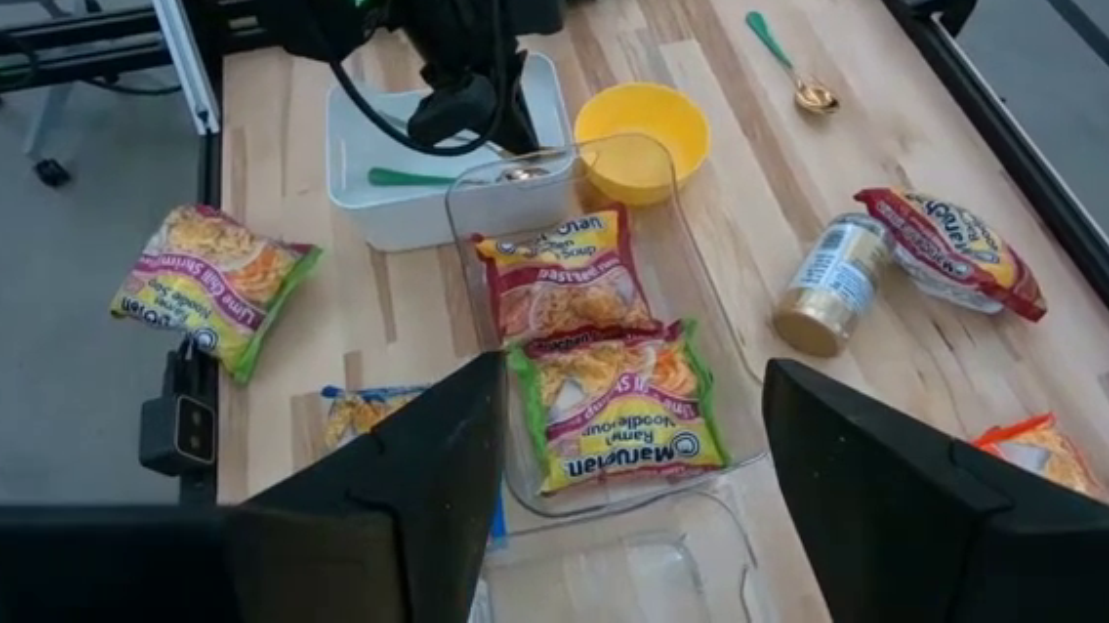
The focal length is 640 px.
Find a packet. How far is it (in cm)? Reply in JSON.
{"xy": [213, 280], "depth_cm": 48.3}
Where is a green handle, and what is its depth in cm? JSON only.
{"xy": [756, 20], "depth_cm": 69.7}
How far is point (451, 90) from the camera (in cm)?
38.8
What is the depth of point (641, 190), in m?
0.526
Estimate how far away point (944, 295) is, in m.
0.506
